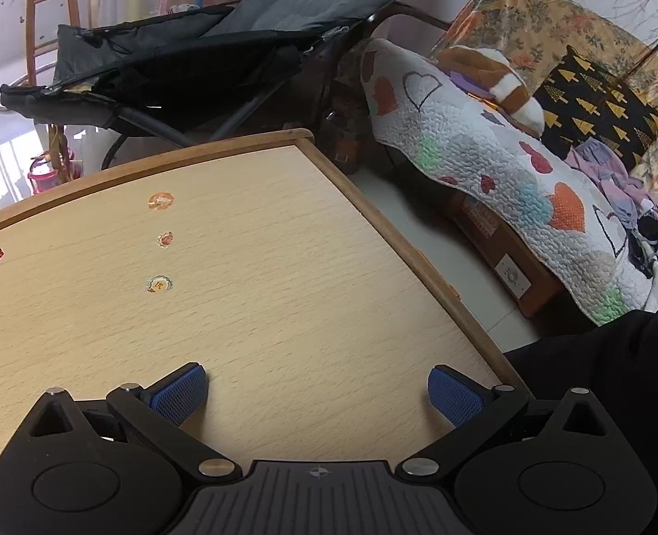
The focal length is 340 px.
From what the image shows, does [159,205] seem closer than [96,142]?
Yes

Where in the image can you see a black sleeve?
(625,380)

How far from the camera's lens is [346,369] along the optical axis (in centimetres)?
17.2

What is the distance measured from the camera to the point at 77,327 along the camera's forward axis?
0.150 metres

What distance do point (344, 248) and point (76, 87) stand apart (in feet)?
1.562

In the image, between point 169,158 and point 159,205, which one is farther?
point 169,158

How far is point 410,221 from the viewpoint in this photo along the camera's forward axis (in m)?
1.038

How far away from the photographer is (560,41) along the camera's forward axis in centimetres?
80.7

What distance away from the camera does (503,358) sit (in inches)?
7.57

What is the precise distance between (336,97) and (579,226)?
2.596 feet

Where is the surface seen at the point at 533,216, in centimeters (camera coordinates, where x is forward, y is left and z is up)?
(64.1, -43.0, 11.2)

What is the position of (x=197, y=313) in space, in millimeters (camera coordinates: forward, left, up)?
(174, 69, -24)

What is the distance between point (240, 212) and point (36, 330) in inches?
6.01

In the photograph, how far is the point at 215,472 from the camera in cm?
5.8

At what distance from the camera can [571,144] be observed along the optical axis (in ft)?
2.532

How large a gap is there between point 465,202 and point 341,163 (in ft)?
1.333

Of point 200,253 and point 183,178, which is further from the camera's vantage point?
point 183,178

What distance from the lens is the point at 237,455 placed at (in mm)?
133
